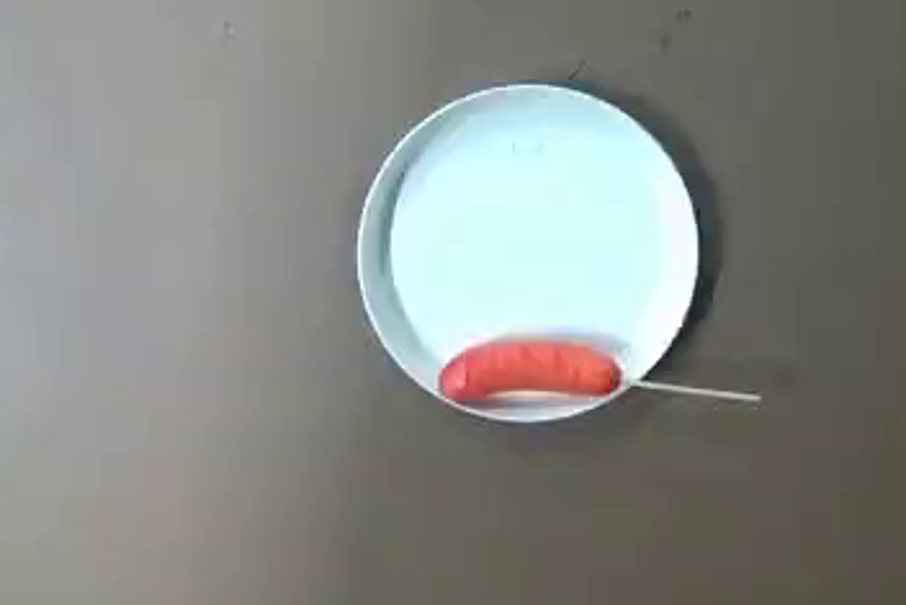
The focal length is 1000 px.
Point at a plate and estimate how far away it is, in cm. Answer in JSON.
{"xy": [531, 214], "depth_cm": 54.9}
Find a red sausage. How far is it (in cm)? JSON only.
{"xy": [480, 374], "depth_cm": 54.1}
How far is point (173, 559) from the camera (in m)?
0.60
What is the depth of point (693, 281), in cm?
53.5
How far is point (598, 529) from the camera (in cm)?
58.1
